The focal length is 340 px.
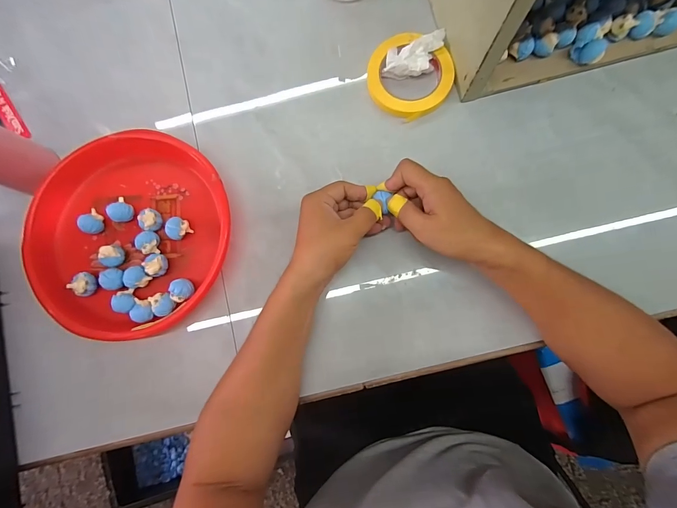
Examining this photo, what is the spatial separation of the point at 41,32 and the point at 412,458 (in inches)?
30.60

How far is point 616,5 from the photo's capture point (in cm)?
40.9

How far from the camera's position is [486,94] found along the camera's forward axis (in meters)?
0.431

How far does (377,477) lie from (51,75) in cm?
68.2

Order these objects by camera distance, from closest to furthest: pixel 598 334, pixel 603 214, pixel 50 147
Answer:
pixel 598 334, pixel 603 214, pixel 50 147

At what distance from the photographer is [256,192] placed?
441 millimetres

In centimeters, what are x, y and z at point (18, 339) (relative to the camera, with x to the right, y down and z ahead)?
(-41.4, 11.0, 43.7)

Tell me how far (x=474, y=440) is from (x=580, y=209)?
32.9 cm

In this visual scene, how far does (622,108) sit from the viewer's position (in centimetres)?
42.4

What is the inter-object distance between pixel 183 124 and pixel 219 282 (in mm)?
224

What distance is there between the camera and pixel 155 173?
17.53 inches

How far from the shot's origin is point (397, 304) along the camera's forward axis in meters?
0.423

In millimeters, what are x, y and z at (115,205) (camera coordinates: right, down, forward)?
(-279, -61, 424)

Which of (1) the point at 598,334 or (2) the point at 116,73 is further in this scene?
(2) the point at 116,73

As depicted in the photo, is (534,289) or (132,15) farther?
(132,15)

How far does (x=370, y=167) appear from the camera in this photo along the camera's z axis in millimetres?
441

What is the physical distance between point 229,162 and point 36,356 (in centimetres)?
35.4

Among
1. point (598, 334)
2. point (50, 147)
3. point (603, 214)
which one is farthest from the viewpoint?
point (50, 147)

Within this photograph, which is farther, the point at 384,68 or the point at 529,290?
the point at 384,68

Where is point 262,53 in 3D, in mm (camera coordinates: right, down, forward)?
(-107, -285, 478)

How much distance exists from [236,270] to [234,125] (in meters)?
0.198

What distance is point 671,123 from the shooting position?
416 millimetres

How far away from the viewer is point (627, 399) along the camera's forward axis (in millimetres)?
338
